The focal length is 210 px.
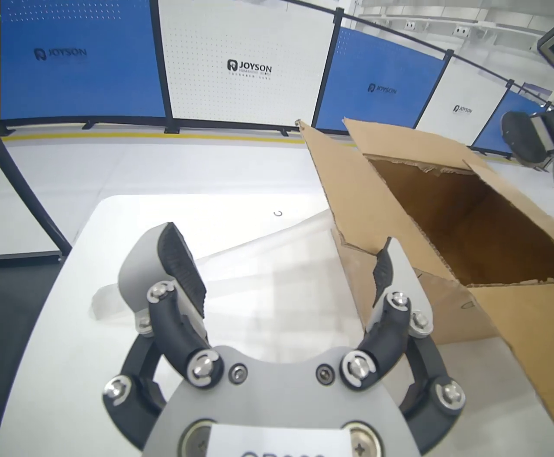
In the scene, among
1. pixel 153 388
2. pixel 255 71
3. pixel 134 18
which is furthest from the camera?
pixel 255 71

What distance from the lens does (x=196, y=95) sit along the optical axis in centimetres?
186.8

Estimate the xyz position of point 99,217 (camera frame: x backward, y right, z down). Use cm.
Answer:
(-34.7, -32.0, -1.9)

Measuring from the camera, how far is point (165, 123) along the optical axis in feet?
6.399

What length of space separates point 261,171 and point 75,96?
1.694 metres

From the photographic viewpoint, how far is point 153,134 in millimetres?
1902

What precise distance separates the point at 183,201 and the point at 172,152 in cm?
163.8

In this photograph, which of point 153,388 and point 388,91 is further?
point 388,91

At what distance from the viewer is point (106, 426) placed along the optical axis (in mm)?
173

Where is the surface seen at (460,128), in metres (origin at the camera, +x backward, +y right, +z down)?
(-2.784, 2.538, -1.434)

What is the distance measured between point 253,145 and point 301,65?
0.866 metres

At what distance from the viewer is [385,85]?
2.189m

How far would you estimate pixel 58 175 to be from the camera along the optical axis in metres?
1.293

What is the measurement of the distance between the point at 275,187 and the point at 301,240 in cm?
128.5

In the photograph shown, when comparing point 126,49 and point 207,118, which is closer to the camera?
point 126,49

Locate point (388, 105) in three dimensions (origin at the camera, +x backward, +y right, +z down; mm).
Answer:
(-2362, 1243, -1442)

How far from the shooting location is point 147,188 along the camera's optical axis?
1.360m

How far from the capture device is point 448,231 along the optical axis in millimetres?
441

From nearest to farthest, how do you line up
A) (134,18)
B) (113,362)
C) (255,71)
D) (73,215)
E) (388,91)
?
(113,362)
(73,215)
(134,18)
(255,71)
(388,91)

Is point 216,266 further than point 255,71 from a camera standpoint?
No

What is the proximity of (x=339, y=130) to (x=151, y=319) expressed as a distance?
2777 millimetres

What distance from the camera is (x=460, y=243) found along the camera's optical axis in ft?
1.384

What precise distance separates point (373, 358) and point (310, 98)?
8.298 ft
